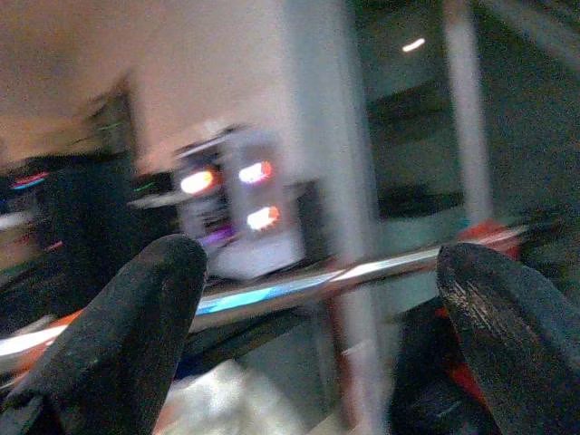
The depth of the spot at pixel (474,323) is 7.9 cm.
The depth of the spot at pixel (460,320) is 8.4 cm.
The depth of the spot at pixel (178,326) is 7.4 cm.
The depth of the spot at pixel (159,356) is 6.7 cm.
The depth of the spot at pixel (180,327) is 7.6 cm.
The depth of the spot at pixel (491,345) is 7.3 cm.
